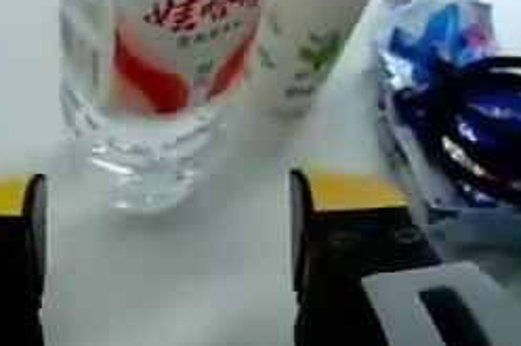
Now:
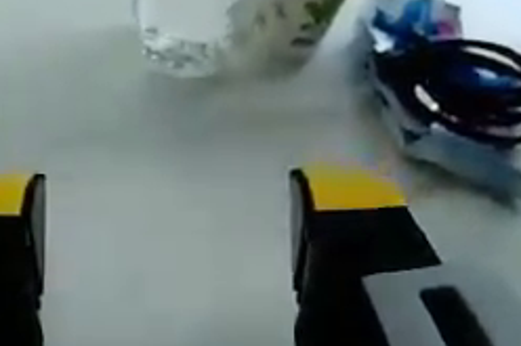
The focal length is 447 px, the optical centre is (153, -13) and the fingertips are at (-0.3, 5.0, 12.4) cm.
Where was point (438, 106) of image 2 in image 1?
[468, 158]
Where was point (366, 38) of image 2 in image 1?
[380, 69]
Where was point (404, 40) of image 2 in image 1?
[427, 69]
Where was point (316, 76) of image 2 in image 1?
[319, 128]
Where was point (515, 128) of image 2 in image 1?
out of view
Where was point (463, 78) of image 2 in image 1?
[497, 114]
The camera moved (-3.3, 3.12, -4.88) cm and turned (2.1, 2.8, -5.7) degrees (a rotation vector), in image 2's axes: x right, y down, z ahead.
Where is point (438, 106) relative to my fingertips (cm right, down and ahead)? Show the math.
Match in image 1: (468, 158)
Lens distortion: too large to triangulate
Depth by eye ≈ 21.2 cm
Right of the camera ≈ 16.3 cm
Down from the camera ≈ 6.9 cm
From the fingertips = (right, down, depth) - fingertips = (16.3, 6.9, 21.2) - (-0.3, 5.0, 12.4) = (16.6, 1.9, 8.8) cm
Between the fingers? no
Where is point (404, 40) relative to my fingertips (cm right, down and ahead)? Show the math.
Match in image 1: (427, 69)
Lens distortion: too large to triangulate
Depth by eye ≈ 26.4 cm
Right of the camera ≈ 16.8 cm
Down from the camera ≈ 3.6 cm
From the fingertips = (right, down, depth) - fingertips = (16.8, 3.6, 26.4) - (-0.3, 5.0, 12.4) = (17.1, -1.4, 14.0) cm
Between the fingers? no
